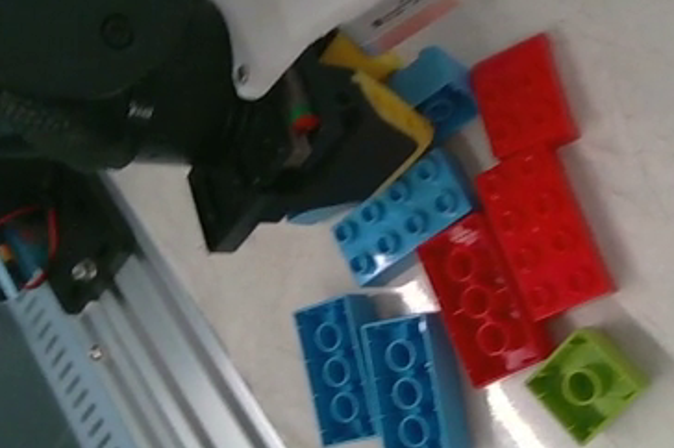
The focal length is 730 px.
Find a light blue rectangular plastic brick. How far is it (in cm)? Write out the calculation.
Location: (417, 402)
Opposite edges: (373, 400), (460, 385)
Size in pixels = sqrt((460 - 373)^2 + (400 - 385)^2) = 88 px
Physical size ≈ 3.8 cm
Depth = focal length * physical size / size in pixels = 730 * 3.8 / 88 = 31.5 cm
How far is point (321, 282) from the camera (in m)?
0.36
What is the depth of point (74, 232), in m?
0.44
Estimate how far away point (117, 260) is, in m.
0.42
